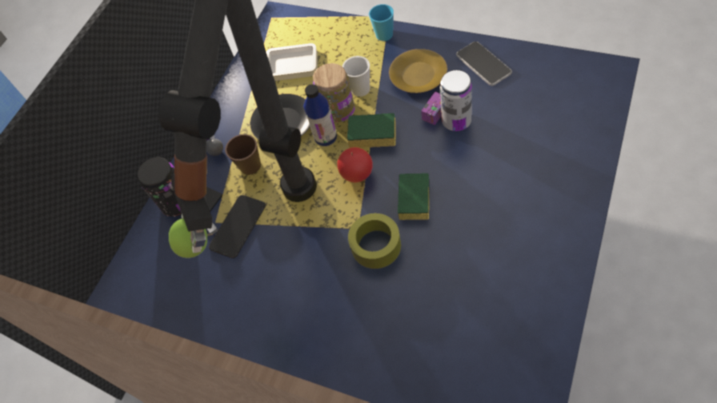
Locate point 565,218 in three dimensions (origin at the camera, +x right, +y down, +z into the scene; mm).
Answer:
(437, 36, 1359)

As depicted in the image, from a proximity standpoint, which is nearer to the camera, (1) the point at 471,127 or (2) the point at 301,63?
(1) the point at 471,127

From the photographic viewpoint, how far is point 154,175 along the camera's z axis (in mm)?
1401

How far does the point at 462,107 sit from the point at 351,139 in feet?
0.867

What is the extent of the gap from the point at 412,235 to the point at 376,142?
0.835 feet

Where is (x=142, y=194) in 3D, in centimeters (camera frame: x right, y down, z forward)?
(-63.1, -2.0, 187.4)

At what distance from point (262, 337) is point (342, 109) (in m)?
0.568

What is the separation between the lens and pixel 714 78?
2335mm

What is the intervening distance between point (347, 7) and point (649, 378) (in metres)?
1.884

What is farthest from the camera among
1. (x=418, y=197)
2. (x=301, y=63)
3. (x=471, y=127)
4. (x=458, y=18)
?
(x=458, y=18)

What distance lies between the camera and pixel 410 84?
1608 mm

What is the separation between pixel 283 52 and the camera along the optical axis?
5.657 feet

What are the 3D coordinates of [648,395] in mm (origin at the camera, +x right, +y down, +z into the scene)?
(815, 545, 1806)

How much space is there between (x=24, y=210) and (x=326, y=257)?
71.2cm

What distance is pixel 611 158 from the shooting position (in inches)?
55.86

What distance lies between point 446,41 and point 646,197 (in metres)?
0.943

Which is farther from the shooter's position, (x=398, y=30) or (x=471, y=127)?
(x=398, y=30)

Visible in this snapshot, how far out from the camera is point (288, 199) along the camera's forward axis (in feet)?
4.842

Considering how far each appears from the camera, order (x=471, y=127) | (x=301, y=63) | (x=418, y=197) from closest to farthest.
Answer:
(x=418, y=197), (x=471, y=127), (x=301, y=63)

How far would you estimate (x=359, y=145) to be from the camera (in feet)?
4.999

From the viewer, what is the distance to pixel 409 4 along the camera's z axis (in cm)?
276.3

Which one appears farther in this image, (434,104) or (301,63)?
(301,63)

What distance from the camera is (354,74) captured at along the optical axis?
1.613 metres
